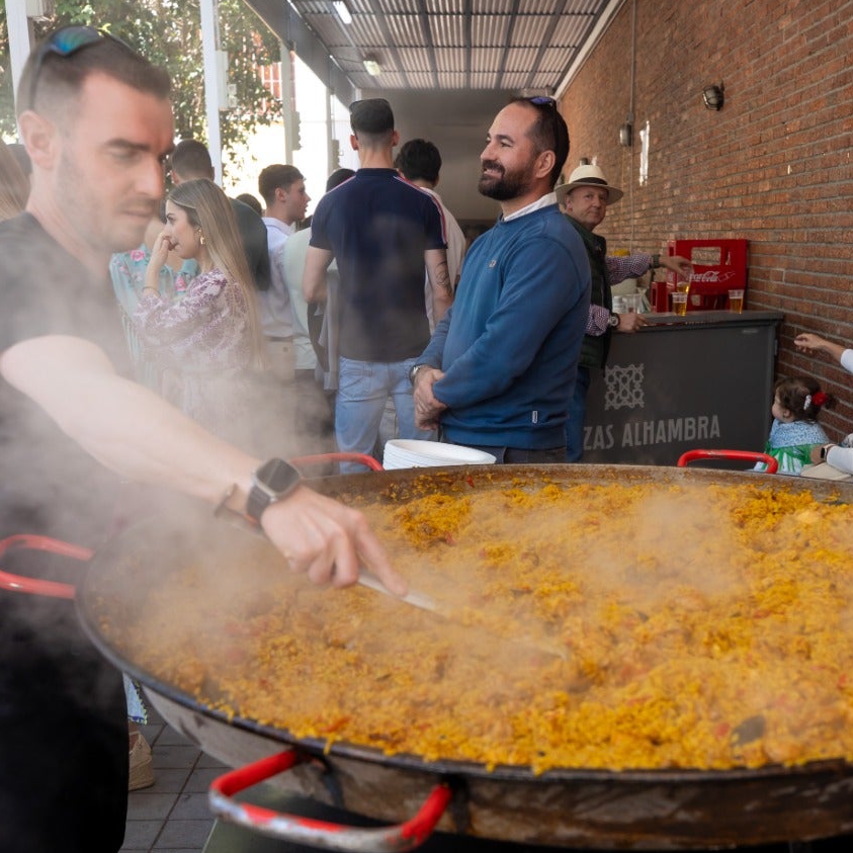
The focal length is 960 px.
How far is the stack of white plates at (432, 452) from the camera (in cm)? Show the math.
Endpoints: (382, 462), (494, 456)
True size ≈ 35.8 cm
Apparent size = √((494 − 382)² + (462 − 456)²) = 112 px
Depth = focal length × true size / apparent size = 960 × 35.8 / 112 = 306.9 cm
